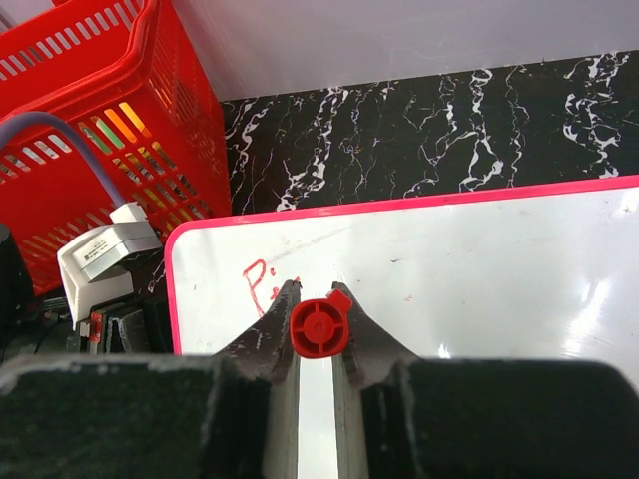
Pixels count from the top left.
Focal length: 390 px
Is the camera closer to pixel [8, 311] than to pixel [559, 275]? -> No
Let me know the depth of pixel [241, 85]. Write numbers in words. -> Sixty-six centimetres
Please tell me the depth of pixel [505, 52] as seen from the camera. Write numbers in words. -> Fifty-one centimetres
